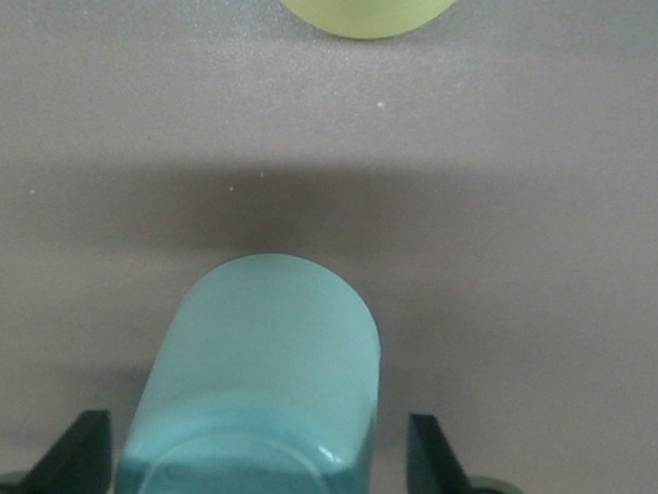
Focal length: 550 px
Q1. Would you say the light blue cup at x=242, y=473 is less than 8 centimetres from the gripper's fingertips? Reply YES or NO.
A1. YES

